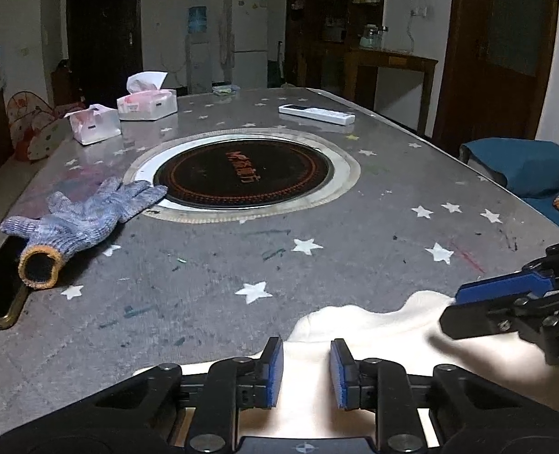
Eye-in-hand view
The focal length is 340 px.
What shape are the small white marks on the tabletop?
Stars
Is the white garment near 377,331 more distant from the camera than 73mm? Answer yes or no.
Yes
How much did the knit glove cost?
Can't tell from the photo
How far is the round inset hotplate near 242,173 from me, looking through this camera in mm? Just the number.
428
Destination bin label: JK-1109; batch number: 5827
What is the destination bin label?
The destination bin label is JK-1109.
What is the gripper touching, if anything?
Apparently the white cloth
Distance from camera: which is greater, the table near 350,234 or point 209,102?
point 209,102
